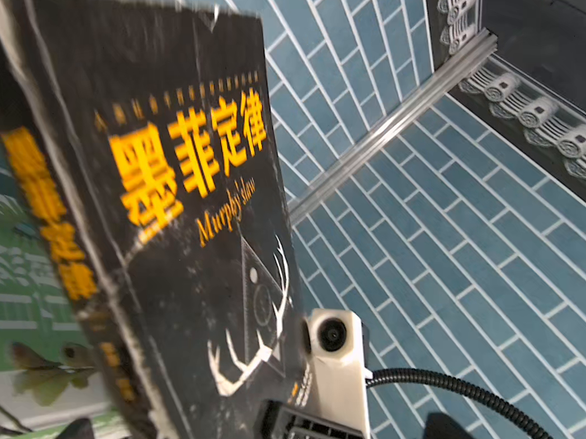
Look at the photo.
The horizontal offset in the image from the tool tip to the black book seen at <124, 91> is 0.033 meters left.
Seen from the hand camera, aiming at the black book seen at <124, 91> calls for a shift up.
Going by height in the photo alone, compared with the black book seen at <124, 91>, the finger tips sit lower.
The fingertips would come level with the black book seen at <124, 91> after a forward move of 0.039 meters.
